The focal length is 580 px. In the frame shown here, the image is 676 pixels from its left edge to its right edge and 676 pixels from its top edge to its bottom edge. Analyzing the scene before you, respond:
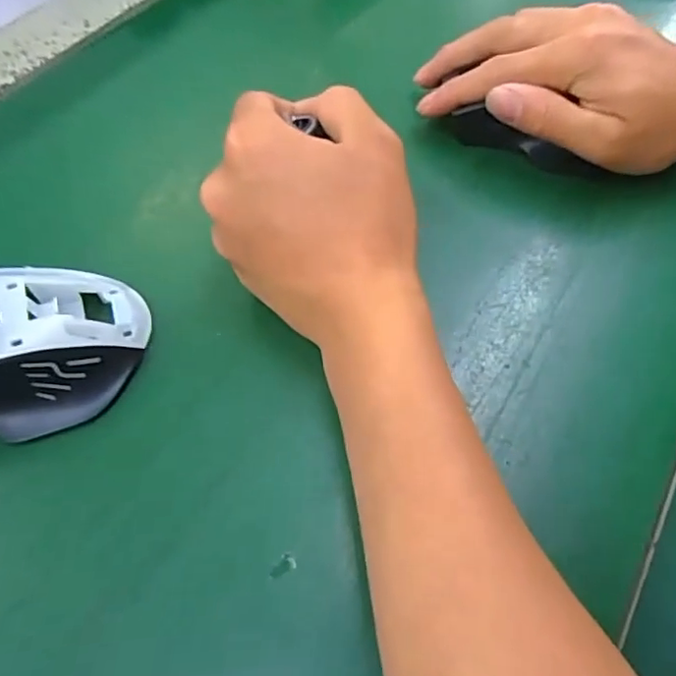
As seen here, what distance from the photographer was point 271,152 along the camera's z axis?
217mm

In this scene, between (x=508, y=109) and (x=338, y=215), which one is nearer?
(x=338, y=215)

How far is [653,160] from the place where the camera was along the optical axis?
0.287 metres

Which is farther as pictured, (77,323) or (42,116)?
(42,116)

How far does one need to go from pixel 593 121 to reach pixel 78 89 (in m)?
0.286

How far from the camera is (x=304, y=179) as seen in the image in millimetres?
215

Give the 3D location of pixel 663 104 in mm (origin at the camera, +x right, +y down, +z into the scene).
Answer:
(155, -109, 269)

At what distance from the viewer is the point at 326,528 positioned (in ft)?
2.723

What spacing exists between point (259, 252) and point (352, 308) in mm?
45

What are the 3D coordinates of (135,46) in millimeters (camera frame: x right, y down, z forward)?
(-122, -177, 378)

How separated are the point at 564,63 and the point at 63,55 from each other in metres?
0.292

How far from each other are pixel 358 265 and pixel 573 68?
6.40 inches

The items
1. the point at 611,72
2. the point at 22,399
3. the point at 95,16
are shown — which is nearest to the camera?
the point at 22,399

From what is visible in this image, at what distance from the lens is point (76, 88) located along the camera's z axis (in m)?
0.357

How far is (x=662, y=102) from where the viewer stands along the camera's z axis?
269 mm

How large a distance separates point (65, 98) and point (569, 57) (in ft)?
0.905

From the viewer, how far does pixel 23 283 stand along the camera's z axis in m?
0.242

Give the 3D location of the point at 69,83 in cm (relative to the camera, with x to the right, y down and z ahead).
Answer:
(-15.4, -14.6, 36.0)

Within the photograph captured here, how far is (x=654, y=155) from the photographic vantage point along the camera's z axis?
28.4cm

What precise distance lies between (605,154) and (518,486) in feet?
0.554

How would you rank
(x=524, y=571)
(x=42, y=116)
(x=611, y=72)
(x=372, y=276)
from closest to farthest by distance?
(x=524, y=571)
(x=372, y=276)
(x=611, y=72)
(x=42, y=116)

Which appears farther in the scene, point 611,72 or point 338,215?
point 611,72

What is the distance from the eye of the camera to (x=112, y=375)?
23.9 centimetres
